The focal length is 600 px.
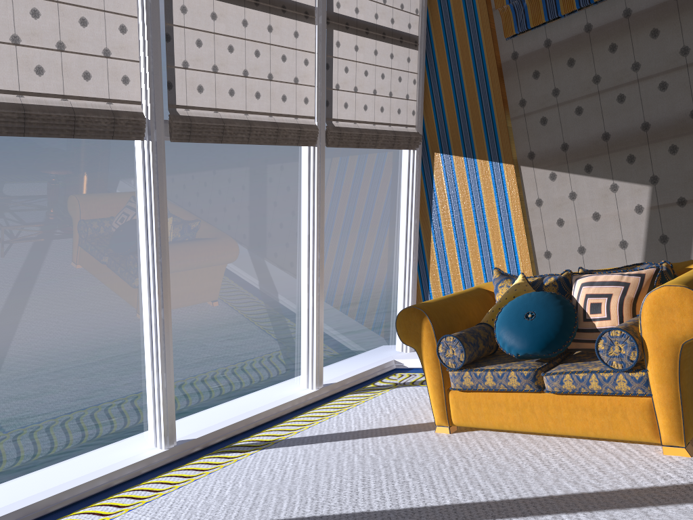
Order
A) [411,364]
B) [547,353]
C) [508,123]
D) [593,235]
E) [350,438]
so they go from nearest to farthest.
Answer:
[547,353], [350,438], [593,235], [508,123], [411,364]

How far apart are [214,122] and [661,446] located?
3.34 meters

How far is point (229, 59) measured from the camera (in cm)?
423

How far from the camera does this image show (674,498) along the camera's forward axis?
244cm

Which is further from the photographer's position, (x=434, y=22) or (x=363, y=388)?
(x=434, y=22)

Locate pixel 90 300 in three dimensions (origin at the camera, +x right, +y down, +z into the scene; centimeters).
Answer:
(-1078, 138, 2405)

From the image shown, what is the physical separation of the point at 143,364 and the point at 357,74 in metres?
22.7

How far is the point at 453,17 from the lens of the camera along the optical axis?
18.6 feet

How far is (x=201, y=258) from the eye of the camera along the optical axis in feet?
88.2

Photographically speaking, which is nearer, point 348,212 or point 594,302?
point 594,302

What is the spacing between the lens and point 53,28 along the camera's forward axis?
332 cm

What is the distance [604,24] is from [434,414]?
11.2 feet

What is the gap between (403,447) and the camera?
365 centimetres

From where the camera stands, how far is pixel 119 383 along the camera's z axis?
24.7 metres

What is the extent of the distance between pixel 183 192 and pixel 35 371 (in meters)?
9.37

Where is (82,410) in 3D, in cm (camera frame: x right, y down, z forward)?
(-1104, 574, 2391)

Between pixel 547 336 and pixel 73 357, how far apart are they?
23989mm

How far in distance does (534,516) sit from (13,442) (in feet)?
80.5

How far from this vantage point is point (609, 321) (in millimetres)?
3250

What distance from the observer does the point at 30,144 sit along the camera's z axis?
23.6m

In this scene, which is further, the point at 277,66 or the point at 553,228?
the point at 553,228

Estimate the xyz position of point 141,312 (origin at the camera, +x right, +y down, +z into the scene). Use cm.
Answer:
(-917, 193, 2521)

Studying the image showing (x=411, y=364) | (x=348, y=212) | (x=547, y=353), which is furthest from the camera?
(x=348, y=212)
